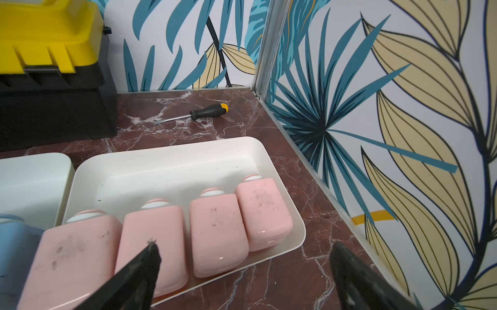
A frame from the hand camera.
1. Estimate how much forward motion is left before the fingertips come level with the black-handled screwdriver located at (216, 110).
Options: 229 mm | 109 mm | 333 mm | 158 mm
333 mm
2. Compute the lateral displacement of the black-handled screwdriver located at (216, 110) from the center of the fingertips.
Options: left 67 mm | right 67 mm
left 67 mm
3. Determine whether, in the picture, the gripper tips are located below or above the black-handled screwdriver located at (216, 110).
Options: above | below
below
